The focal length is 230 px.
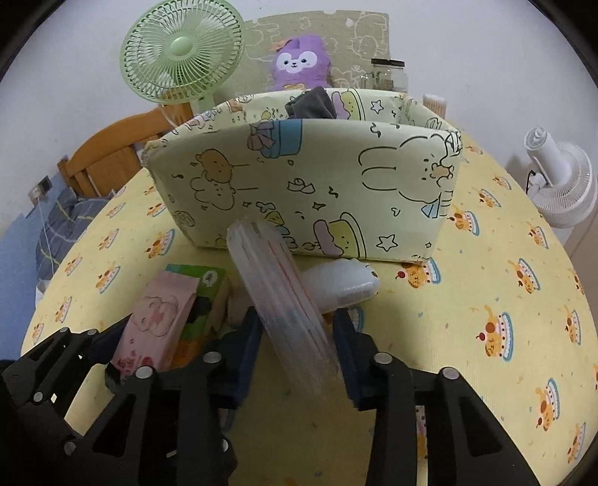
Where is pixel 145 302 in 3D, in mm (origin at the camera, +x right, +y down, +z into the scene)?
(-94, 29, 119)

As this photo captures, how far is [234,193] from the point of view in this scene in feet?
0.436

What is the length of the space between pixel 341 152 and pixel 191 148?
0.268ft

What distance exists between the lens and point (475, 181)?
8.77 inches

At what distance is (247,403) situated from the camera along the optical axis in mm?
106

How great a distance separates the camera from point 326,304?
12.8 centimetres

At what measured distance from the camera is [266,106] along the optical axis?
0.215 meters

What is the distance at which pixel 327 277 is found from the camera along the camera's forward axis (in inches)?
5.42

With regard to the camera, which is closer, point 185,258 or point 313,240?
point 313,240

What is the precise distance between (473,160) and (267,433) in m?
0.422

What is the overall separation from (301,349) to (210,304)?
0.199 feet

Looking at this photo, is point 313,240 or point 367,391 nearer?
point 367,391

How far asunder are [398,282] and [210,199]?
138mm

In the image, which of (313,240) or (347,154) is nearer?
(347,154)

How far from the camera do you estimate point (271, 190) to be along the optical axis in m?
0.128

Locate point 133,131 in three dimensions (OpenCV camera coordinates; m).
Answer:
(-0.562, -0.429, 0.553)

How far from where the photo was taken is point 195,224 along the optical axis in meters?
0.158

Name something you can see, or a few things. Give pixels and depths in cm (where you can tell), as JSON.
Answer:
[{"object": "glass jar", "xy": [389, 75]}, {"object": "white fan", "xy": [560, 182]}, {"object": "purple plush", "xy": [301, 61], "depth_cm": 36.1}, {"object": "yellow cartoon-print fabric bin", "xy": [317, 179], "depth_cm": 11.7}, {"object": "grey cloth", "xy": [312, 104], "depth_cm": 17.2}, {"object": "clear plastic packet", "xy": [284, 299]}]
